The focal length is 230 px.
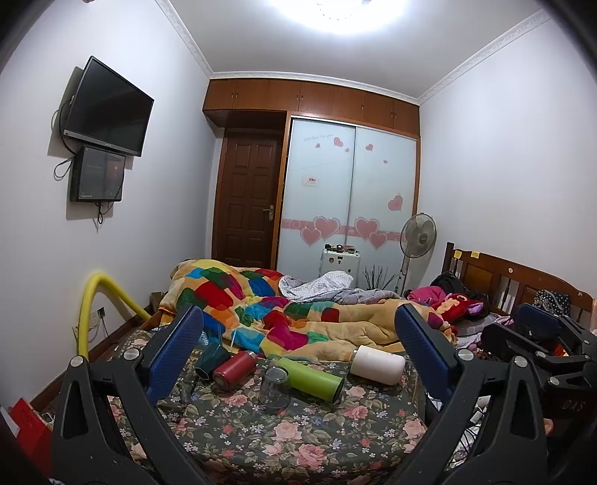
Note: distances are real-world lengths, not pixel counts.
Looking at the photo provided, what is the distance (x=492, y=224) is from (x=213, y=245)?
10.342ft

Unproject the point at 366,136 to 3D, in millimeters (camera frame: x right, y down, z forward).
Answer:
(745, -1155, 2285)

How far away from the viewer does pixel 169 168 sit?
5.901 ft

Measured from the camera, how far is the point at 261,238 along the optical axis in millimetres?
3032

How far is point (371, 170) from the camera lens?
2.337 meters

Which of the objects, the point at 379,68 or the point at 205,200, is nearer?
the point at 379,68

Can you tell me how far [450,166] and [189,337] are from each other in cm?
229.0

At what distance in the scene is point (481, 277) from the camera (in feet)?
3.902

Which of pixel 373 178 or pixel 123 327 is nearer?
pixel 123 327

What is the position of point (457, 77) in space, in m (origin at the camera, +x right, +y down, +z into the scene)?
(1.485, -1.530, 1.339)

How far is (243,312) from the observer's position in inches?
39.15

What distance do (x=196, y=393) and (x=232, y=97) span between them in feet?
8.886

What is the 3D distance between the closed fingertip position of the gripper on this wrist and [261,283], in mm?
1181

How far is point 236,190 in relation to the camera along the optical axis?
2.954 meters

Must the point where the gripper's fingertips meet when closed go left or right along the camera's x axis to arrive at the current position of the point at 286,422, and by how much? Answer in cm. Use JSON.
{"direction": "left", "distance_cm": 2.6}

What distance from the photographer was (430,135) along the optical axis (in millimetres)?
2025

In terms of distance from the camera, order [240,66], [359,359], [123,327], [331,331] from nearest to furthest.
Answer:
[359,359], [331,331], [123,327], [240,66]

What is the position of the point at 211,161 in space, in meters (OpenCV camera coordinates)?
(-1.194, -1.065, 2.817)

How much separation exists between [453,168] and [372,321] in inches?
64.78

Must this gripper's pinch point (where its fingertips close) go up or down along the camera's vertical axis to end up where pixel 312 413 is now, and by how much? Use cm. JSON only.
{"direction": "down", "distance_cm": 34.0}

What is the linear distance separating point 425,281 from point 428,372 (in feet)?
7.759

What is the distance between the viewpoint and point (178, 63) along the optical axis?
1.371 meters

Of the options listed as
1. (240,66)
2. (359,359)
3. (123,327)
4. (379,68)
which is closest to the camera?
(359,359)

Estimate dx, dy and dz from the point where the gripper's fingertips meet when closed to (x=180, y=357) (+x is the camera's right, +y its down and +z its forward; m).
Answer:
(-0.053, 0.017, -0.048)

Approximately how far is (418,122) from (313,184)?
5.081 ft

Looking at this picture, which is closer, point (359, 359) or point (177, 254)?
point (359, 359)

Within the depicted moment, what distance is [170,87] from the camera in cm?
141.4
